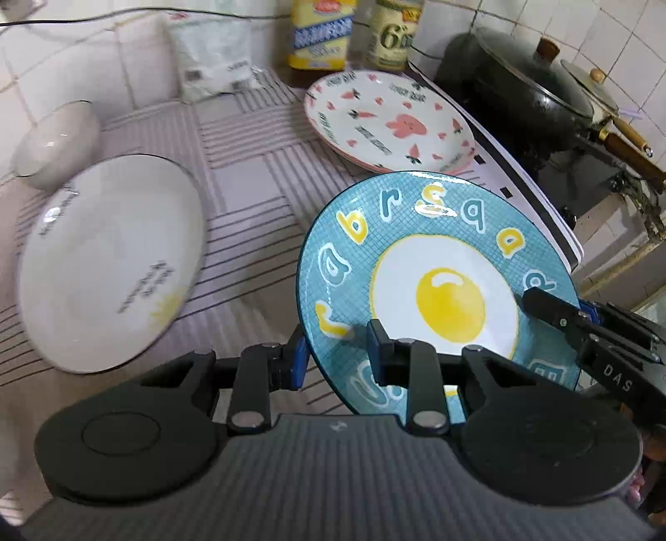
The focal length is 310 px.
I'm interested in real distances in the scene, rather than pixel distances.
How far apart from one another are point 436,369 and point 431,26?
58.2 centimetres

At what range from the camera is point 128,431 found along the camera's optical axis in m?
0.048

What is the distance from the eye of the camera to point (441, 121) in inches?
13.84

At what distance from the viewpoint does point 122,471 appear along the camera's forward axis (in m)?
0.037

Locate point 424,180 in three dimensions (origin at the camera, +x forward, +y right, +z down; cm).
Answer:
(21.1, 6.3, -5.8)

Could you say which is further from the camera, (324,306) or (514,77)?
(514,77)

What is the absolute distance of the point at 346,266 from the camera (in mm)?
185

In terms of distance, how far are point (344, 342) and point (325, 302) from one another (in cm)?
2.4

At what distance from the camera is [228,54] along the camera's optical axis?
0.927 feet

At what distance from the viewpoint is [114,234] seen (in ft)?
0.694

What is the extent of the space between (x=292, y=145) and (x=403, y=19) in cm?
23.1

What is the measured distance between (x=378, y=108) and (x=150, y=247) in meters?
0.307

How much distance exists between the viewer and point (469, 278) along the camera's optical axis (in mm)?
208

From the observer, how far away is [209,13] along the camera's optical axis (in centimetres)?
23.8

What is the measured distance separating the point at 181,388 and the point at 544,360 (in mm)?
209

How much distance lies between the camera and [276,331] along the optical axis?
217mm

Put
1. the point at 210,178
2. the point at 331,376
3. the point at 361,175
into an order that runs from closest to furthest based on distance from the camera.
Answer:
1. the point at 331,376
2. the point at 210,178
3. the point at 361,175

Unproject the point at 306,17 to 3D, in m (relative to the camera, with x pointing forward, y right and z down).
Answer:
(0.274, -0.035, -0.281)

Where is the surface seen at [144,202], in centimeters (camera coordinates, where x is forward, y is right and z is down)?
(22.2, -16.2, -5.0)

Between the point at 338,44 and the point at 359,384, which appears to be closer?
the point at 359,384

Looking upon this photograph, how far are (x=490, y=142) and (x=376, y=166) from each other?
221 millimetres

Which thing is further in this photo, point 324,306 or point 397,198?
point 397,198

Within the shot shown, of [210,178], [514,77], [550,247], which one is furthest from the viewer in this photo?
[514,77]
